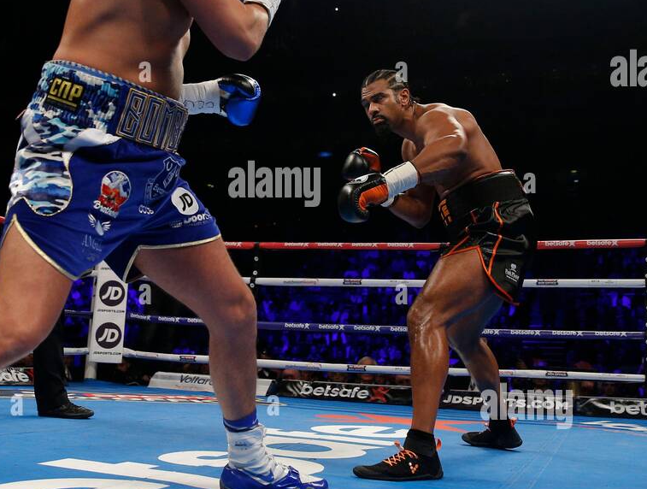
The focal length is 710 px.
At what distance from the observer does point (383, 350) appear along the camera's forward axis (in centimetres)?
924

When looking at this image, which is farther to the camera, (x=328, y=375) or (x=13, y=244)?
(x=328, y=375)

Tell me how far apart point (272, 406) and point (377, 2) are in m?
7.79

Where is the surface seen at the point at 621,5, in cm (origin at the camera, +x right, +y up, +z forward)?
(397, 320, 973)

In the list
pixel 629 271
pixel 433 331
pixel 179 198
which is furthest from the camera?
pixel 629 271

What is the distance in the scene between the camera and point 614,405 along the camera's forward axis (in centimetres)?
451

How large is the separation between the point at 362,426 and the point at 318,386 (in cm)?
160

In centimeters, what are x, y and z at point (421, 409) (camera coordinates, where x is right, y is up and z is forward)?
(30, -51, 223)

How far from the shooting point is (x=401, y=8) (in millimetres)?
10476

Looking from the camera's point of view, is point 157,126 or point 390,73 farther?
point 390,73

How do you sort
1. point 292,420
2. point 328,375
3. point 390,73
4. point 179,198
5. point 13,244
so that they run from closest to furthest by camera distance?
point 13,244, point 179,198, point 390,73, point 292,420, point 328,375

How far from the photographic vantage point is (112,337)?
4980mm

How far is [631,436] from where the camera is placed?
134 inches

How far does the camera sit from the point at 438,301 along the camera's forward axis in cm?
246

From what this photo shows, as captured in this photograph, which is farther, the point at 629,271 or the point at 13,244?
the point at 629,271

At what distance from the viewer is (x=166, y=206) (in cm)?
161

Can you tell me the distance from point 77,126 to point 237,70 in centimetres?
947

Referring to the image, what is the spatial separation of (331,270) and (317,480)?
910 centimetres

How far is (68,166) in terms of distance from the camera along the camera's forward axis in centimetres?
137

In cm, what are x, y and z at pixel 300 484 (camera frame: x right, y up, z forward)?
(-6, -59, 178)

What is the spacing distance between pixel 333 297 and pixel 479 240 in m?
7.63

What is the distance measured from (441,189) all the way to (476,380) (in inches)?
31.8

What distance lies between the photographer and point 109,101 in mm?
1419
